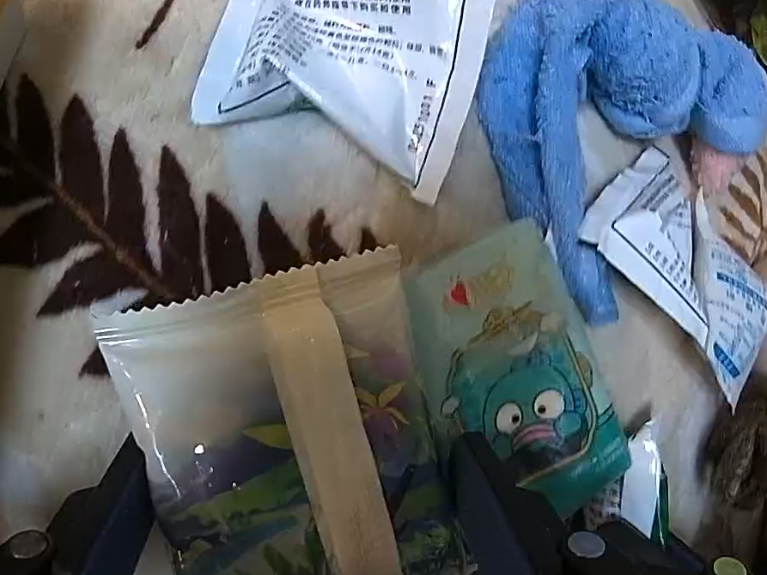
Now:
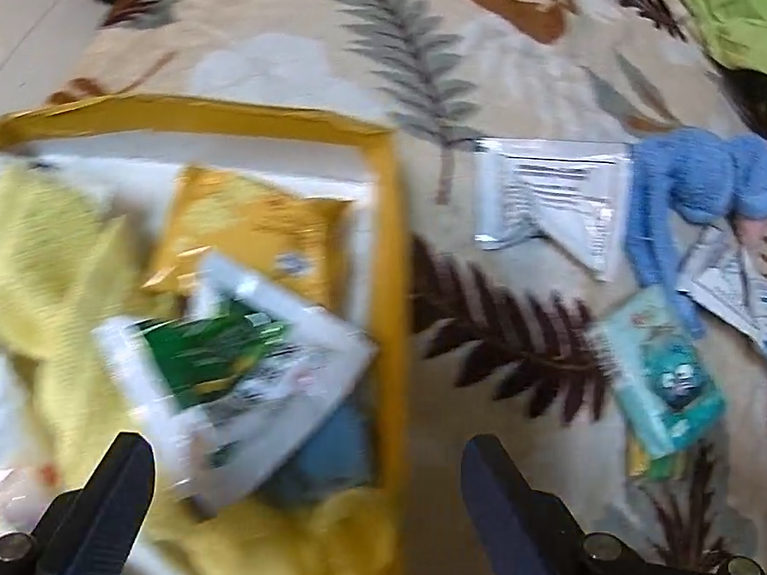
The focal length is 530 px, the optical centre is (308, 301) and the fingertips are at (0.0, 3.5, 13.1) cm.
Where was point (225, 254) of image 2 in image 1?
out of view
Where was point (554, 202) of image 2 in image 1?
[349, 50]
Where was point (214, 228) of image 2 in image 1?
out of view
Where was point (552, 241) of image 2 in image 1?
[328, 118]
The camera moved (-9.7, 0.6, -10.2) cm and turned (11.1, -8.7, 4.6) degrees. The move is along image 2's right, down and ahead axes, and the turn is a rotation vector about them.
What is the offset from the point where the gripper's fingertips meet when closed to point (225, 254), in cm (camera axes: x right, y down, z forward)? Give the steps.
Same point in image 1: out of view, so can't triangulate
Depth by eye: about 19.1 cm
Right of the camera = (x - centre x) * depth / focal length = (225 - 308) * 19.1 / 530 = -3.0 cm
Down from the camera = (y - centre y) * depth / focal length = (254 - 301) * 19.1 / 530 = -1.7 cm
From the fingertips = (right, down, depth) - fingertips = (-3.0, -1.7, 19.1) - (0.0, 3.5, 13.1) = (-3.0, -5.2, 6.0) cm
Between the fingers? no
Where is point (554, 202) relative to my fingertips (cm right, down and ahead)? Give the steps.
Same point in image 1: (349, 50)
Lens distortion: too large to triangulate
Depth by eye: about 24.0 cm
Right of the camera: about 12.2 cm
Down from the camera: about -4.9 cm
From the fingertips = (right, down, depth) - fingertips = (12.2, -4.9, 24.0) - (0.0, 3.5, 13.1) = (12.2, -8.4, 10.9) cm
Between the fingers? no
